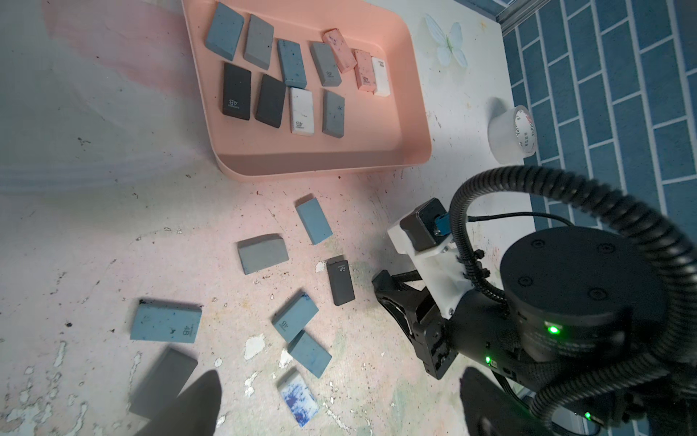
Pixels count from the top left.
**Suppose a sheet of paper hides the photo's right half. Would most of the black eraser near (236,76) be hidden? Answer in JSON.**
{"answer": "no"}

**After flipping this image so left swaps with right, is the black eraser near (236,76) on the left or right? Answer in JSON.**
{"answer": "right"}

